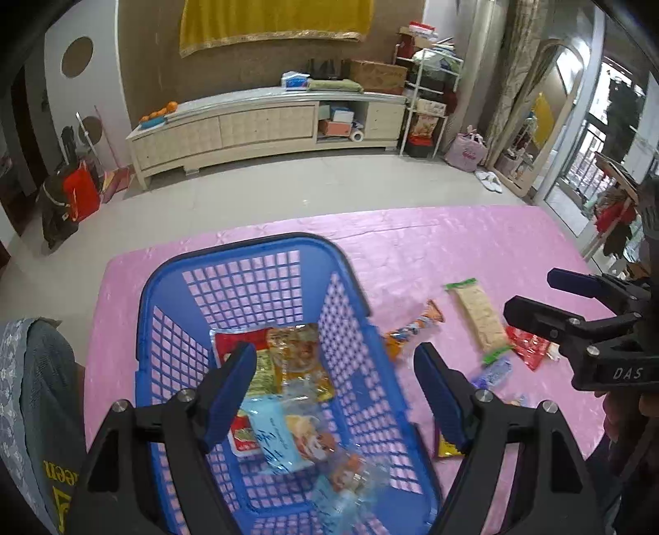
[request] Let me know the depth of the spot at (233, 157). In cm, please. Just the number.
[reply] 128.1
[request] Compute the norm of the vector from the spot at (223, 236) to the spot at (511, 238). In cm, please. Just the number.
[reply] 58.6
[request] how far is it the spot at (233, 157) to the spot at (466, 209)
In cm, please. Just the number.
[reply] 130.0
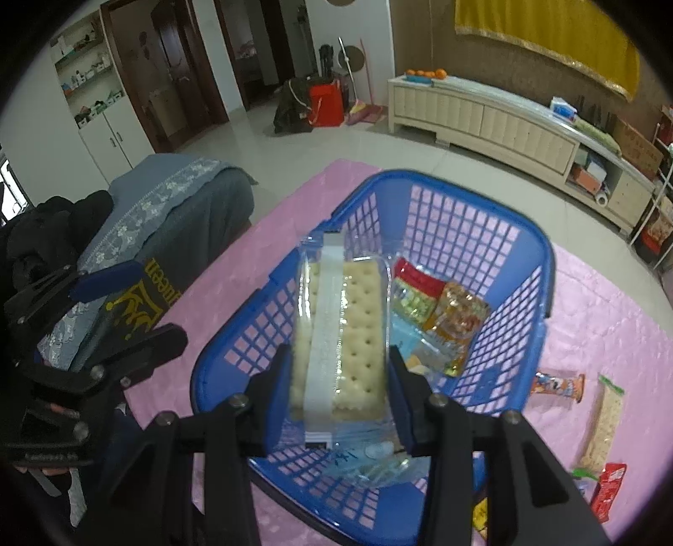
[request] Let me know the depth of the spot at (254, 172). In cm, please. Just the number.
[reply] 134.4
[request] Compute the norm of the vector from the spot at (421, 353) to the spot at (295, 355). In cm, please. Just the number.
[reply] 14.2
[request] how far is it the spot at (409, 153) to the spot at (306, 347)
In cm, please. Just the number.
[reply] 142.7
